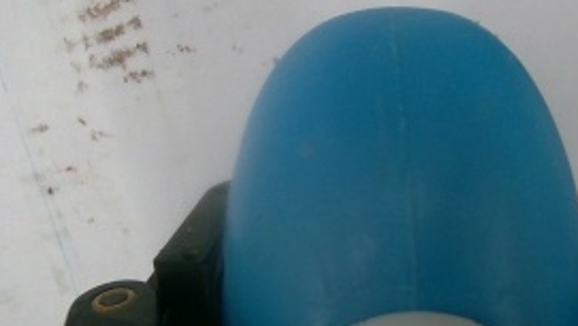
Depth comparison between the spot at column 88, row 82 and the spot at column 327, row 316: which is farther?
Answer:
The spot at column 88, row 82
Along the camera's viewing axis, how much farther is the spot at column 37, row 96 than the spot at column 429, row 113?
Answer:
Approx. 16.1 cm
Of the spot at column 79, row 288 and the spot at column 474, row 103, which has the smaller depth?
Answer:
The spot at column 474, row 103
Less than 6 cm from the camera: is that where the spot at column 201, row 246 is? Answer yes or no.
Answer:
No
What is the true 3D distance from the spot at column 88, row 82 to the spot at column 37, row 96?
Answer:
Approx. 2.8 cm
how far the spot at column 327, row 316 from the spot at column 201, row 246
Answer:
Approx. 2.7 cm
